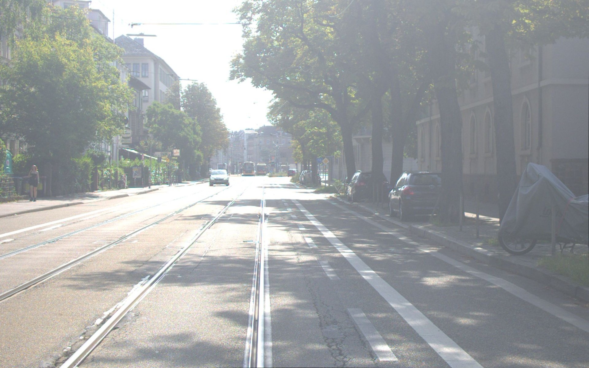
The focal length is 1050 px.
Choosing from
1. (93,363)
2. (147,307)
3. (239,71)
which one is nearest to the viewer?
(93,363)

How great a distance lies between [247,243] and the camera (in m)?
20.6

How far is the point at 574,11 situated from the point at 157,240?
35.9 feet

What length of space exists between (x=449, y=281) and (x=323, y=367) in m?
6.76

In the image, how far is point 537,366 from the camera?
26.8ft

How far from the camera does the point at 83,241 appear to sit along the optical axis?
21548mm

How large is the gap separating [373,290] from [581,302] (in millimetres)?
2506

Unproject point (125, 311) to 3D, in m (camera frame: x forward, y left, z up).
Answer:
(11.25, 1.79, -1.40)

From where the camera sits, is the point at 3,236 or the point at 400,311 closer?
the point at 400,311

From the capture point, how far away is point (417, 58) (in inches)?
1615

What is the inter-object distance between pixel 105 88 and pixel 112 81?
2.62ft

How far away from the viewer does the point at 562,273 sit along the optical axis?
548 inches

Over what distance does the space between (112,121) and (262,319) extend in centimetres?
4922

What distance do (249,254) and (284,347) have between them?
9474mm

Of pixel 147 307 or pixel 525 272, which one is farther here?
pixel 525 272

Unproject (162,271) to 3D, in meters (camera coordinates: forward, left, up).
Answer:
(15.46, 1.92, -1.34)

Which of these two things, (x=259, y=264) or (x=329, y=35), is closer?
(x=259, y=264)

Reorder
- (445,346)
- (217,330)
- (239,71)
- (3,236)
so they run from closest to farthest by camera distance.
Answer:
(445,346)
(217,330)
(3,236)
(239,71)

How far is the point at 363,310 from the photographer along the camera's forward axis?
11.2 m

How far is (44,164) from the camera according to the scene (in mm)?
59306

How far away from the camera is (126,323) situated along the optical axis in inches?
405

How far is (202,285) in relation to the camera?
44.4ft

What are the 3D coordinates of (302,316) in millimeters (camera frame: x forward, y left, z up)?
(10910, -98, -1402)
